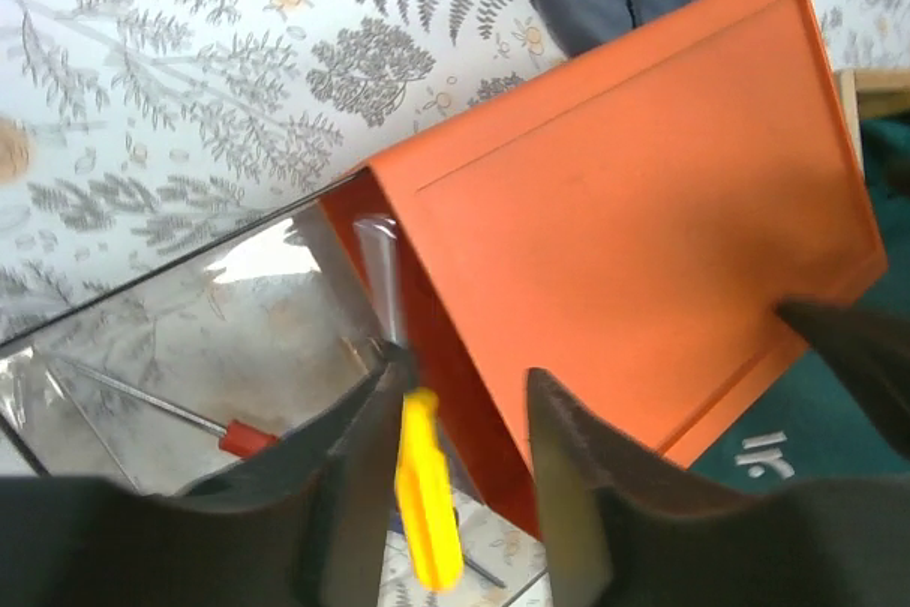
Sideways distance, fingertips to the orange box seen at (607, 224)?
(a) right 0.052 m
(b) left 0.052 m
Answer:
(a)
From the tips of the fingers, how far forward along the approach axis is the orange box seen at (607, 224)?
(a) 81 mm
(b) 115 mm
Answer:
(a)
